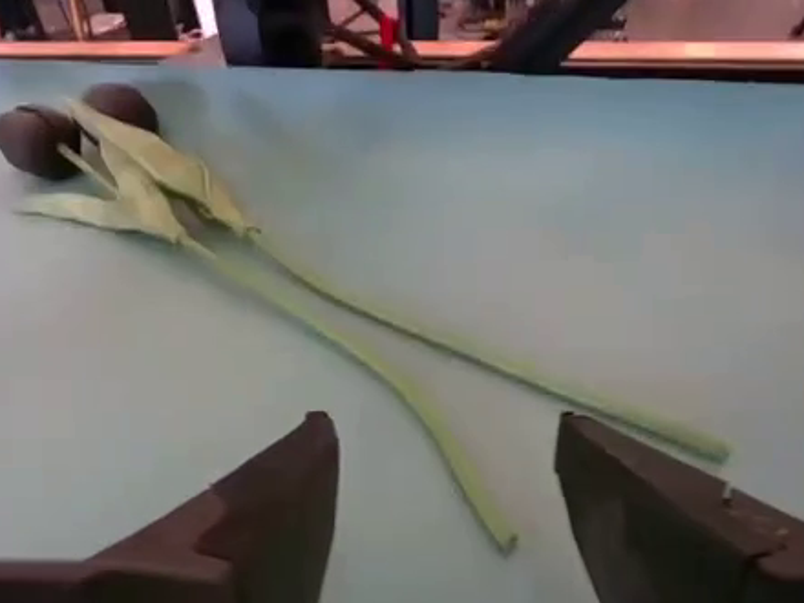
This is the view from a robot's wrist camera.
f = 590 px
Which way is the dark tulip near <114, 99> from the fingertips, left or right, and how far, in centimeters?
Approximately 15.2 cm to the left.
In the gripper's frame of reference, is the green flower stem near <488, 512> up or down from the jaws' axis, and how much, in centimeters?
In gripper coordinates, the vertical correction needed to align with the green flower stem near <488, 512> is 3.1 cm down.
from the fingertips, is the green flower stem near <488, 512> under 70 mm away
yep
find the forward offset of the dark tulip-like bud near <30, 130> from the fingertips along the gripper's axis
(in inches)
I'd say 8.1 in.
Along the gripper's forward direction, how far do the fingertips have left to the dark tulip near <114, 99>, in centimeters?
The dark tulip near <114, 99> is 21.7 cm ahead.
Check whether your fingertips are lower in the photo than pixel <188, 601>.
Nope.
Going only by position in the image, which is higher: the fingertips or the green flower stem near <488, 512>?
In the image, the fingertips appear higher than the green flower stem near <488, 512>.
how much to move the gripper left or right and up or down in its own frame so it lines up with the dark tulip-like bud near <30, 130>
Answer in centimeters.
You'd move 19.1 cm to the left and 5.1 cm up.
